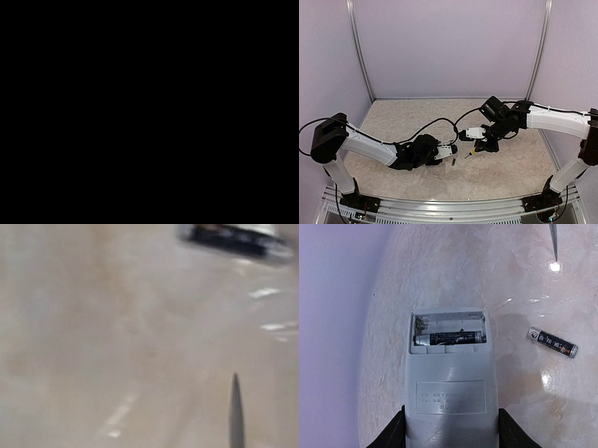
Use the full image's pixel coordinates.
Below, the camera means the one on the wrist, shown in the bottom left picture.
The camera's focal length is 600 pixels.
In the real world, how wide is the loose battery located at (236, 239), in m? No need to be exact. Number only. 0.01
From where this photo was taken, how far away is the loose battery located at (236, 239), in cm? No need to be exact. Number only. 21
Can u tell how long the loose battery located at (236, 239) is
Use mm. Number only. 45
